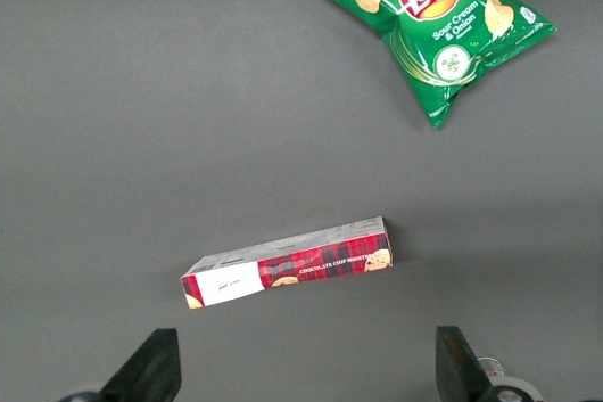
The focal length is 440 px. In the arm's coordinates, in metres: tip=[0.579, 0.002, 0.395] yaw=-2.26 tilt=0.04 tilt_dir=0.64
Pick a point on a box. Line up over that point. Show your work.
Box: pixel (354, 248)
Where the gripper would land: (338, 180)
Gap right in the image ≈ 0.020 m
Gap up in the image ≈ -0.062 m
Image right, in the arm's axes = (cos(yaw), sin(yaw)) = (cos(-2.26), sin(-2.26)) = (-0.636, -0.772)
Image up, in the arm's axes = (-sin(yaw), cos(yaw)) = (0.772, -0.636)
Move = gap right * image right + gap up * image up = 0.020 * (-0.636, -0.772) + (-0.062) * (0.772, -0.636) = (-0.061, 0.024) m
New position = tip + move = (0.579, 0.002) + (-0.061, 0.024) = (0.518, 0.026) m
Length of the move = sqrt((-0.061)^2 + 0.024^2) = 0.066 m
Lined up before moving (within 0.02 m)? 0.066 >= 0.02, so no
